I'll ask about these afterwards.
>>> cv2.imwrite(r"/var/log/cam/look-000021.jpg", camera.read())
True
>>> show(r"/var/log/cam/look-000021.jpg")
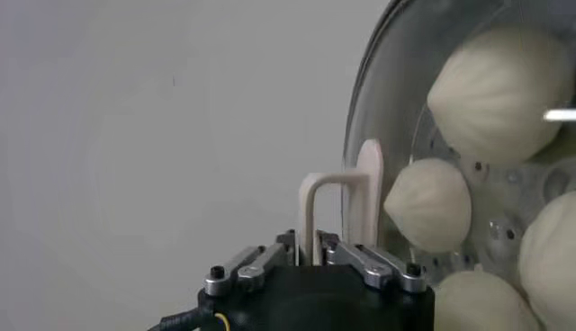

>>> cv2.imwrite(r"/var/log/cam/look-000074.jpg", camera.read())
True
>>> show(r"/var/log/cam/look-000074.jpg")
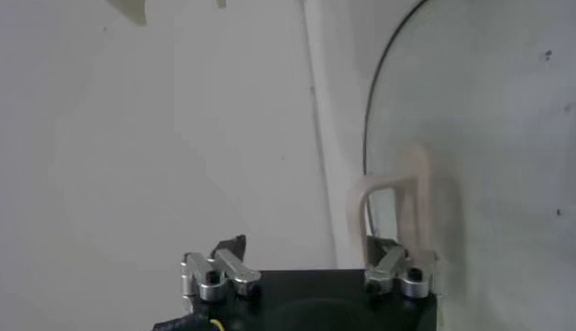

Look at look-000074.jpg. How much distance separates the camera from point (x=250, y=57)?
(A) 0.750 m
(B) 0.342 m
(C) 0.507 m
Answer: C
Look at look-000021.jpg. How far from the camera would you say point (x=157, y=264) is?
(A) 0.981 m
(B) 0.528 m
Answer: B
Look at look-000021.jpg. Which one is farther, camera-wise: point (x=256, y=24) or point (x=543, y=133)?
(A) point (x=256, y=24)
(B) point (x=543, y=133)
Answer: A
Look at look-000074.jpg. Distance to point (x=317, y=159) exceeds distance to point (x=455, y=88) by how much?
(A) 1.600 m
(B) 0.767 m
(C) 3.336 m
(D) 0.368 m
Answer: D
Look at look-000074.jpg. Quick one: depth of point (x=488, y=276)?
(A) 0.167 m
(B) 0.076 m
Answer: A
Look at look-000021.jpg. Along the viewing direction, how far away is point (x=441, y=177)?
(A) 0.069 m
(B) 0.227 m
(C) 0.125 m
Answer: B
